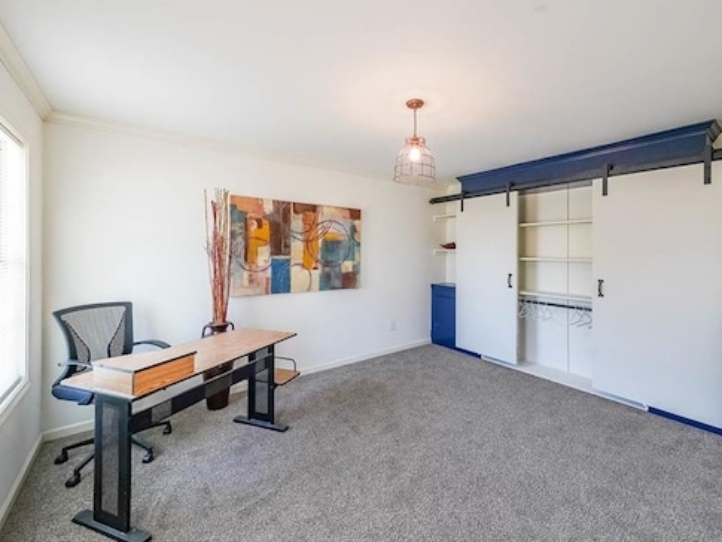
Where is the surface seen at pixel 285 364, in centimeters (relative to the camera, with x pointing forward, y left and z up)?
(409, 78, -98)

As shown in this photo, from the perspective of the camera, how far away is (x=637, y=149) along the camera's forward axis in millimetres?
2973

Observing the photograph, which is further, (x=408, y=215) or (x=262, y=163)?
(x=408, y=215)

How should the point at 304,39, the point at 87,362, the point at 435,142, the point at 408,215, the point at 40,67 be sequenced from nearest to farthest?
the point at 304,39
the point at 40,67
the point at 87,362
the point at 435,142
the point at 408,215

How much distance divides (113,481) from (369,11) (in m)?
2.51

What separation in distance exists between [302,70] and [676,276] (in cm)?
318

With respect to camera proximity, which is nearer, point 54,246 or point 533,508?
point 533,508

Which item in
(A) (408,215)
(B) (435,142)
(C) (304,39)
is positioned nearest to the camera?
(C) (304,39)

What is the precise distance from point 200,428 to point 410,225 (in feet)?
10.9

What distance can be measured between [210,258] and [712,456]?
4.09m

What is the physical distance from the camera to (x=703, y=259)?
8.57ft

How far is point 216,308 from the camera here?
337 cm

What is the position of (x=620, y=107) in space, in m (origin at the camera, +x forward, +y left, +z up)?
(2.35, -1.81, 1.14)

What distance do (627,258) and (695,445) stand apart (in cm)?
147

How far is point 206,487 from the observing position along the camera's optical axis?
230 cm

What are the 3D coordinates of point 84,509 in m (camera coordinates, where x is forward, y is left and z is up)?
(2.16, 1.44, -1.25)

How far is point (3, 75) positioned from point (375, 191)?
132 inches

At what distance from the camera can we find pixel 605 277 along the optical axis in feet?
10.5

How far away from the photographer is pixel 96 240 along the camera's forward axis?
10.0 feet

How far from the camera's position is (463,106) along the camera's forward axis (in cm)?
243

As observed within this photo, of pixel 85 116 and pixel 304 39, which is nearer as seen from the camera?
pixel 304 39

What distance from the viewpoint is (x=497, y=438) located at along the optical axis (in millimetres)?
2691

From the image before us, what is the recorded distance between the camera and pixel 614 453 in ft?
7.94
